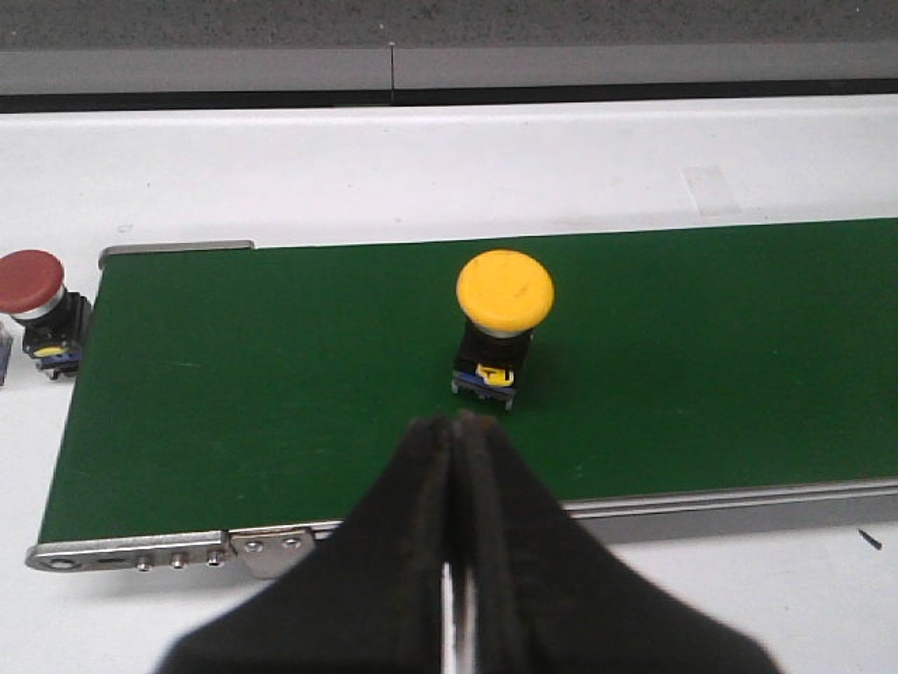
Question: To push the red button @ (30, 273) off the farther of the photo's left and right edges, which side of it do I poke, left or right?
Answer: left

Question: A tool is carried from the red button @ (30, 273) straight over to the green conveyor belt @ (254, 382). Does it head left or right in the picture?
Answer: right

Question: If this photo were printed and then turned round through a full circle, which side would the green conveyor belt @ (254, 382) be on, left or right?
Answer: left

